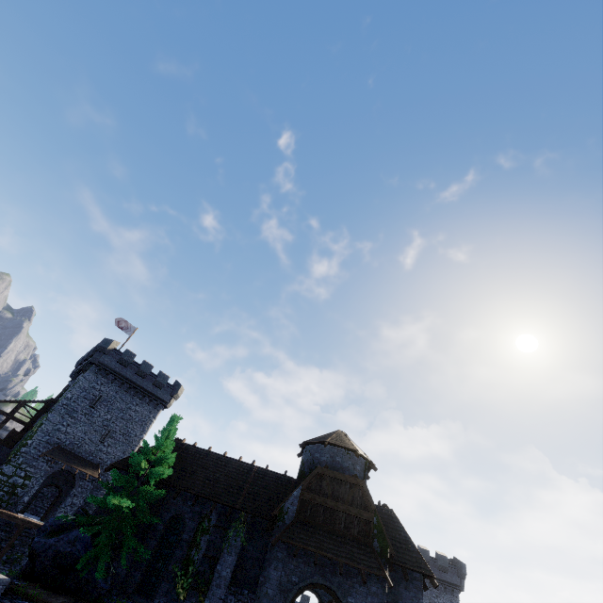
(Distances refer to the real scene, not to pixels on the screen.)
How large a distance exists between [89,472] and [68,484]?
221cm

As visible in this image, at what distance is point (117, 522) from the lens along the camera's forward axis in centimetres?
1722

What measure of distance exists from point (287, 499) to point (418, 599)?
370 inches

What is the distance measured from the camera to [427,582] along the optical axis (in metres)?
42.0

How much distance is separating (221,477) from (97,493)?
19.7m

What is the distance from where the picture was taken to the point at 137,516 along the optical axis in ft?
58.0

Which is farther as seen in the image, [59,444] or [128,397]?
[128,397]

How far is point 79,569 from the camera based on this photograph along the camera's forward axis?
1521 cm

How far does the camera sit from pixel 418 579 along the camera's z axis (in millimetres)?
18094

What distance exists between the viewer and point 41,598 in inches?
495

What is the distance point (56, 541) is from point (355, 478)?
54.0 ft

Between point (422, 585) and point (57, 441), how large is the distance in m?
34.6

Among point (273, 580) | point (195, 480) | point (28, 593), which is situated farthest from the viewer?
point (195, 480)

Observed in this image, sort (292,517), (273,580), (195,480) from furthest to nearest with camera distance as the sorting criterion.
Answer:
(195,480), (292,517), (273,580)

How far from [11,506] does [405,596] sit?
33.4 m

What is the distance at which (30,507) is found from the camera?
3322 centimetres

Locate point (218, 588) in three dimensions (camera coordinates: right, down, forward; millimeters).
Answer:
(-4784, 16459, 17297)

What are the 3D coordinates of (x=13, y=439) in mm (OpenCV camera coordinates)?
(-29237, 14021, 30625)

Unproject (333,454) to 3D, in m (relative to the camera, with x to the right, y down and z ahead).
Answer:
(2.41, 11.69, 23.02)

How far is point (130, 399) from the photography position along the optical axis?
3662 cm

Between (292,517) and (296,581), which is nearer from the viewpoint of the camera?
(296,581)

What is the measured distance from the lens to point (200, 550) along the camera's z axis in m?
18.4

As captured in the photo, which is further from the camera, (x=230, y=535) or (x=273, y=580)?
(x=230, y=535)
